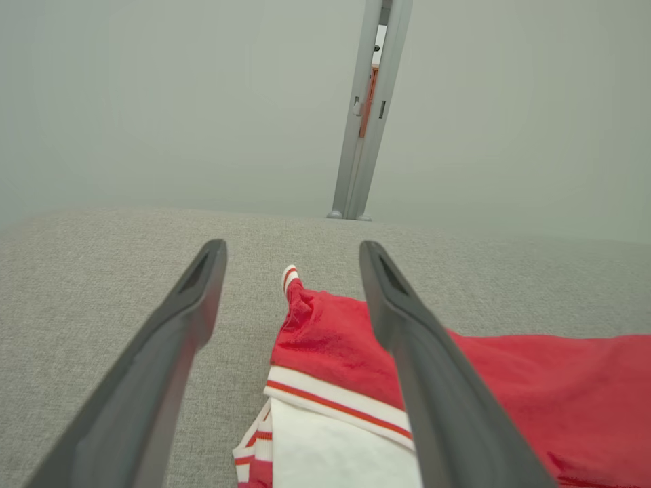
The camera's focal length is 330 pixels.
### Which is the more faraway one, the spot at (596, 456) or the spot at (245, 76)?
the spot at (245, 76)

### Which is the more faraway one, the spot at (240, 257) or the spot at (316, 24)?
the spot at (316, 24)

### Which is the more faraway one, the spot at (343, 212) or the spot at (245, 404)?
the spot at (343, 212)

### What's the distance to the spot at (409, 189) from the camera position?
812 mm

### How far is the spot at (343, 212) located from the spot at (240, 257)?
503 mm

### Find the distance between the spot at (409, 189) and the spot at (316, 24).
410 mm

